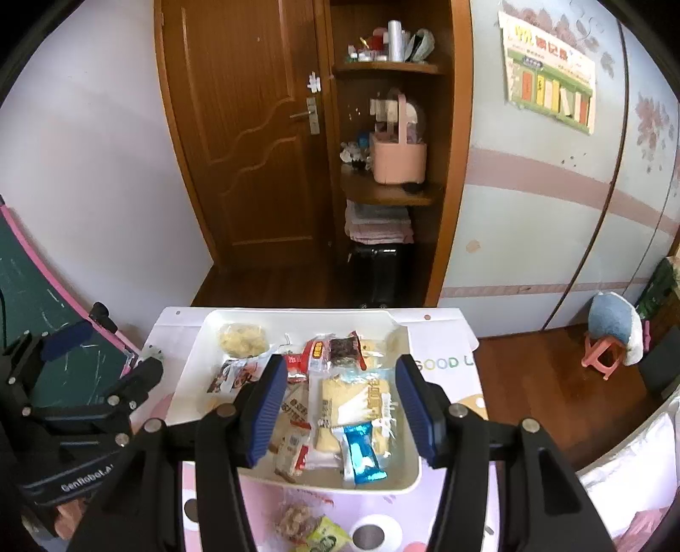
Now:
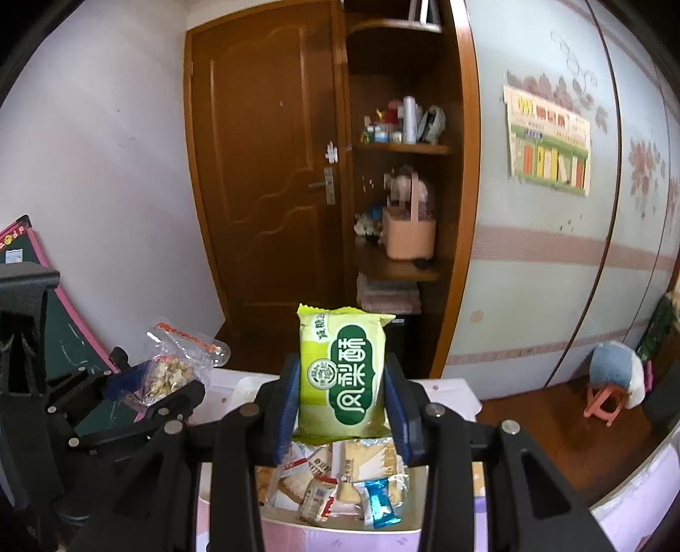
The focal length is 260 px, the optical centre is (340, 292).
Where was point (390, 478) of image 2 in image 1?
[374, 422]
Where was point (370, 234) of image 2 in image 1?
[357, 160]
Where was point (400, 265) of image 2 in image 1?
[390, 189]
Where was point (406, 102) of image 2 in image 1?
[392, 25]
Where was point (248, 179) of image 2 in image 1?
[227, 116]
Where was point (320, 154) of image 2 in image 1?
[302, 84]
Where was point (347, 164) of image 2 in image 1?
[331, 93]
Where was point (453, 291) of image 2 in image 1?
[446, 217]
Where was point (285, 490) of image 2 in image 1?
hidden
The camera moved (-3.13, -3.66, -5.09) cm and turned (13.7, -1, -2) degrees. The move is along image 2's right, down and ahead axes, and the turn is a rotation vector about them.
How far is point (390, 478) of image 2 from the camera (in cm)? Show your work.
Match in image 1: (374, 422)
Lens distortion: too large to triangulate
Estimated depth: about 29.8 cm
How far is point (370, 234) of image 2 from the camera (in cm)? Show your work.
Match in image 1: (357, 160)
Lens distortion: too large to triangulate
Estimated depth: about 110.7 cm
